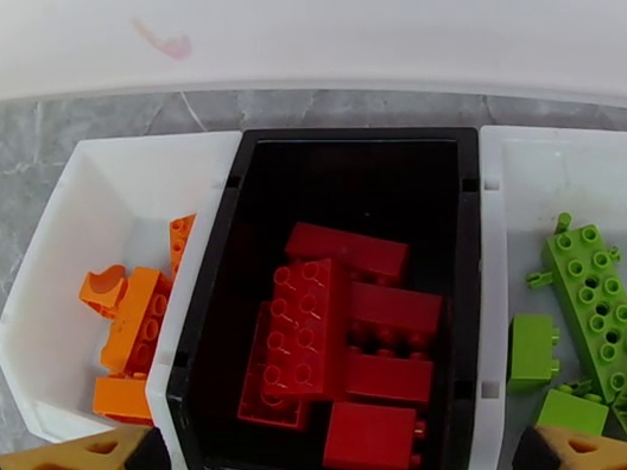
For someone being photographed and looking back at this camera, is the green bricks near (594, 291) on their left or right? -> Left.
Which direction, left or right, in the camera's frame, would you tell someone to slide the green bricks near (594, 291) so it sits level with the gripper side to side? -> Left.
